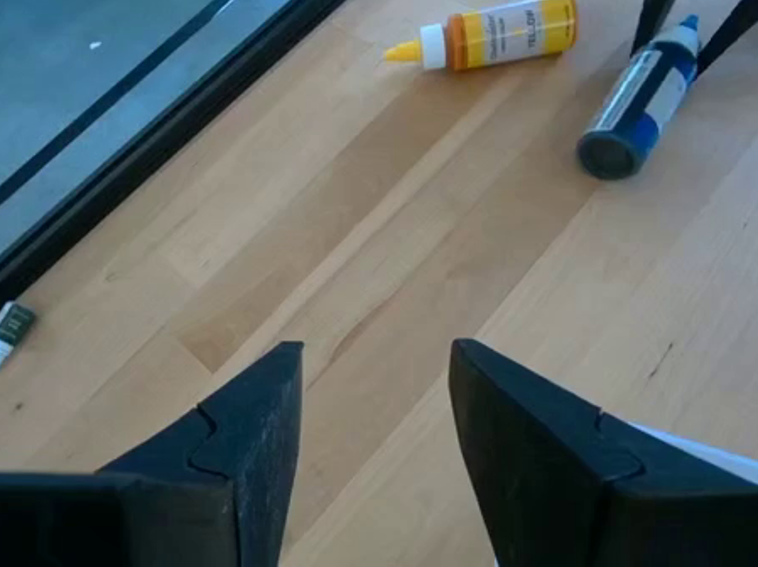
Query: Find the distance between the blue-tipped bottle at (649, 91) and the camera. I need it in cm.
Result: 29 cm
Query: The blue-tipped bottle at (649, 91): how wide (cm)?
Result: 3 cm
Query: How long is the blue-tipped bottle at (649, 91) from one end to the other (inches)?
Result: 4 in
